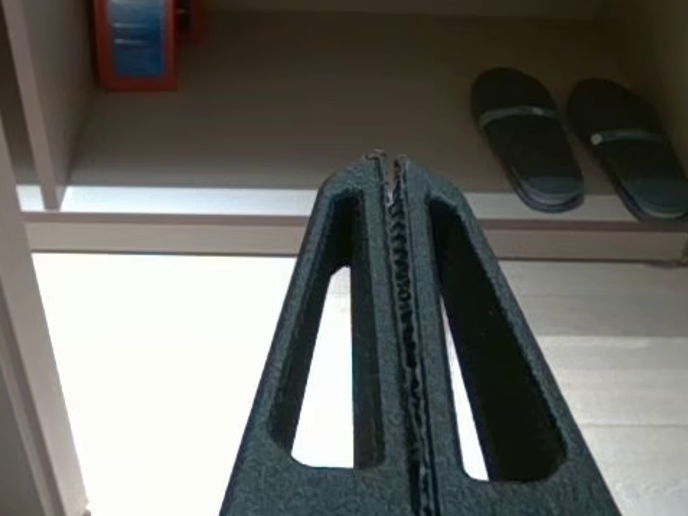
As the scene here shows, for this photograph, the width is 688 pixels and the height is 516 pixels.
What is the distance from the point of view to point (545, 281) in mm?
1144

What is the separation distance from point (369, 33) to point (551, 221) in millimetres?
428

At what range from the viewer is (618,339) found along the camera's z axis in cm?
108.5

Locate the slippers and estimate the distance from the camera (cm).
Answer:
(631,143), 119.9 cm

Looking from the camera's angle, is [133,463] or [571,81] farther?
[571,81]

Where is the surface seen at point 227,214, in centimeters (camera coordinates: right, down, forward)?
(-14.5, -5.4, 113.2)

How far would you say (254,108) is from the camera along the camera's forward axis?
4.135 ft

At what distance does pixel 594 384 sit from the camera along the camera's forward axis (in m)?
1.036

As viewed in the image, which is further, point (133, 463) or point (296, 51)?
point (296, 51)

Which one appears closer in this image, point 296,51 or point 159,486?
point 159,486

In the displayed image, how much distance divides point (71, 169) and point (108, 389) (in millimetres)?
320

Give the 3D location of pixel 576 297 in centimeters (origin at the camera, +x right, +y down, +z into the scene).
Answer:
(27.3, 4.6, 112.6)

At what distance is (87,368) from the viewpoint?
1013mm

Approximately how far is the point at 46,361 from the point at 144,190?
45.2 cm

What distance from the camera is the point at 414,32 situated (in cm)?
138.7

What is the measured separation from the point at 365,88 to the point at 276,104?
0.129 m

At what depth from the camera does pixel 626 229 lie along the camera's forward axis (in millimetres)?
1150

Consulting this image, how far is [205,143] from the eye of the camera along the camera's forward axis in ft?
3.979
